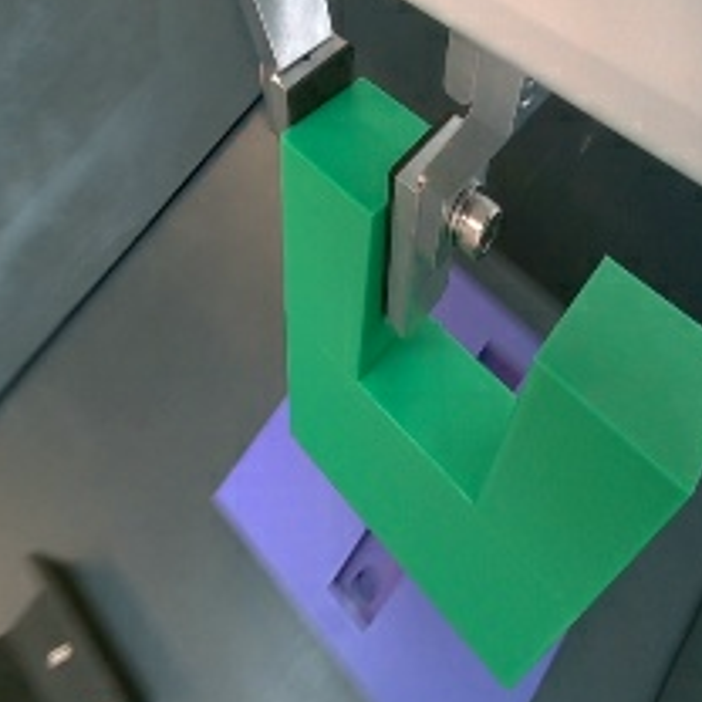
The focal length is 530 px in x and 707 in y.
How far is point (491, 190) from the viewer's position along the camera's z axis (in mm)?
478

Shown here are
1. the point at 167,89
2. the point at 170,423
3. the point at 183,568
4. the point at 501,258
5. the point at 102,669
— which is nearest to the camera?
the point at 102,669

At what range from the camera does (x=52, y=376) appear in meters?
0.495

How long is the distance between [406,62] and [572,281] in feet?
0.680

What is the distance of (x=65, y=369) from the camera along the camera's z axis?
49.6cm

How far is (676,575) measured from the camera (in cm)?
39.8

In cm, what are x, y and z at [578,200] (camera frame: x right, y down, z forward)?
(18.0, -8.9, 42.1)

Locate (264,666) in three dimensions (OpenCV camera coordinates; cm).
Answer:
(-6.6, 18.2, 39.8)

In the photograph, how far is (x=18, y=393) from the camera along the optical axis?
492 mm

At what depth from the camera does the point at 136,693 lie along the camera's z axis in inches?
15.12

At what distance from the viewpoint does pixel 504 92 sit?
104 mm

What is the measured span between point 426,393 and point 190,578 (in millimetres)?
338

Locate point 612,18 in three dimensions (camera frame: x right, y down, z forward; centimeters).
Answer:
(3.1, -3.0, 6.4)

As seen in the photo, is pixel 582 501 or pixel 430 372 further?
pixel 430 372

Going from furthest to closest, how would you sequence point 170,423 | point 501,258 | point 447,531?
point 501,258, point 170,423, point 447,531

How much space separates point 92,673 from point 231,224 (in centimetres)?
32.6

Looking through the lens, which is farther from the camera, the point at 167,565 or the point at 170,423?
the point at 170,423

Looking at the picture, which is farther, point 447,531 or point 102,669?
point 102,669

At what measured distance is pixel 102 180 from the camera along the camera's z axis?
51.4 cm

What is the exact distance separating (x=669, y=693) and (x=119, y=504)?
437mm

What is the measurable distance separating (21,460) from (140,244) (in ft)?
0.627

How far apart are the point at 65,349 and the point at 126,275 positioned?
79 mm

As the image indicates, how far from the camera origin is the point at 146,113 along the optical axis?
20.81 inches
